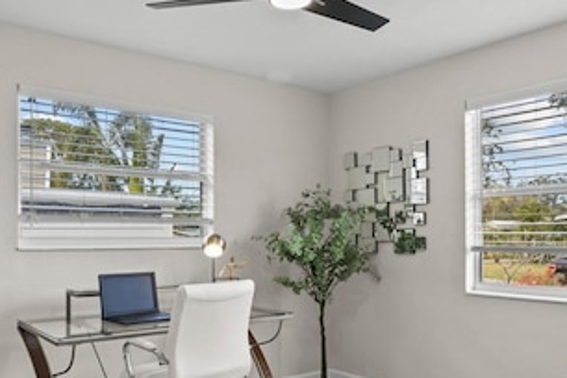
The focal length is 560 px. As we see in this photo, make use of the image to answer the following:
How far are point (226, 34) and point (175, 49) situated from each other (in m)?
0.45

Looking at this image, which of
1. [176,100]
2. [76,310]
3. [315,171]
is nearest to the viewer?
[76,310]

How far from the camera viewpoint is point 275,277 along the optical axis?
4407 millimetres

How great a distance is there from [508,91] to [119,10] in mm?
2406

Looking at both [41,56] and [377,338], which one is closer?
[41,56]

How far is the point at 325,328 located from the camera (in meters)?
4.57

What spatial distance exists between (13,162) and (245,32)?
5.20ft

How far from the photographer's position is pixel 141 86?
3828 millimetres

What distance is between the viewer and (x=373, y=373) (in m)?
4.34

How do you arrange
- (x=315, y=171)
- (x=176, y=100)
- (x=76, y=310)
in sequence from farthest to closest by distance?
(x=315, y=171) > (x=176, y=100) > (x=76, y=310)

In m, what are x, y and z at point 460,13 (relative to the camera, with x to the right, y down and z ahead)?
(0.98, -0.96, 3.29)

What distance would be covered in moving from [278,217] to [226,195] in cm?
52

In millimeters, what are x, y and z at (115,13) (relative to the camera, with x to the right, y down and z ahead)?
(-940, -965, 3191)

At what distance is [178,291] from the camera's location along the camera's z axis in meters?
2.63

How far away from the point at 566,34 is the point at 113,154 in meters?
2.85

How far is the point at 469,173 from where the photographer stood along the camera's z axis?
391 centimetres

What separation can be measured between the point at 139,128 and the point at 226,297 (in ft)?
5.29

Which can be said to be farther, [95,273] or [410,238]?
[410,238]

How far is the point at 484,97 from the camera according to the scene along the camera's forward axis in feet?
12.5

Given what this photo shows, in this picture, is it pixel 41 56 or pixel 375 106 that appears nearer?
pixel 41 56

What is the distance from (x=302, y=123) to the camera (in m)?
4.76

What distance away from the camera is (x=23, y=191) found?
10.9 feet

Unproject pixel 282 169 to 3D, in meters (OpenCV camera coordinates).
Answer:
(-0.02, -0.15, 4.57)
